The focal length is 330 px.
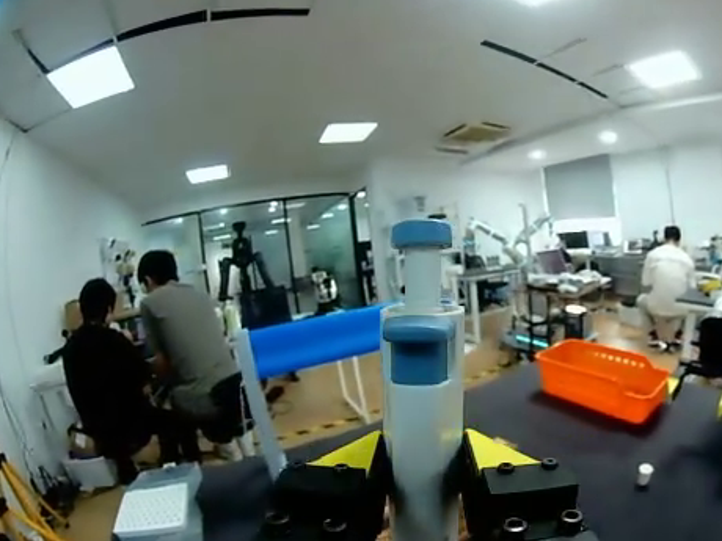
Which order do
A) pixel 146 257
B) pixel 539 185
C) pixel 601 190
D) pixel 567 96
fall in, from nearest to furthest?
pixel 146 257
pixel 567 96
pixel 601 190
pixel 539 185

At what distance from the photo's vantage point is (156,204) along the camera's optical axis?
5.14 metres

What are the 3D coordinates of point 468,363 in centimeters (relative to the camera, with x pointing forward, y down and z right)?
(283.0, 83.9, 96.7)

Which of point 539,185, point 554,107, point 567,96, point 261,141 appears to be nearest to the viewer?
point 567,96

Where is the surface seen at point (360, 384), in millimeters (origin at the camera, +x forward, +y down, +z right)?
(2046, 727, -18)

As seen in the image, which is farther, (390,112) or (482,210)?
(482,210)

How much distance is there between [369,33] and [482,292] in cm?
403.8

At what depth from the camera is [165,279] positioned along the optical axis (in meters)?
1.46

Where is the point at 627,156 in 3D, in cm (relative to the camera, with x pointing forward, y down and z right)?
(399.2, -210.3, 423.0)

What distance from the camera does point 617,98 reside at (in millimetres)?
2451

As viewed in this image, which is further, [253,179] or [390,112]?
[253,179]

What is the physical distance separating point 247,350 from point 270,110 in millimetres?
3154

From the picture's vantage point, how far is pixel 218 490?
459mm

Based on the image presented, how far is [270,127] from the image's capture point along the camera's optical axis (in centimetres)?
338.2

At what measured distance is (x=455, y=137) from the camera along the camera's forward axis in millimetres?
4262

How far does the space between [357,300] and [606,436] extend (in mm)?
5945

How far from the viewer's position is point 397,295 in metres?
4.94

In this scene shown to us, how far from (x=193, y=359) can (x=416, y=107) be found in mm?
3186

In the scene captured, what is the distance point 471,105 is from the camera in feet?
10.58

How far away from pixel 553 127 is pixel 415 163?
88.53 inches

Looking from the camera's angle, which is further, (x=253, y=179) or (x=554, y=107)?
(x=253, y=179)

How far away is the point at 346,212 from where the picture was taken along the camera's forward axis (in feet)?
20.35

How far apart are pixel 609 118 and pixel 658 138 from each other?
1.30 metres
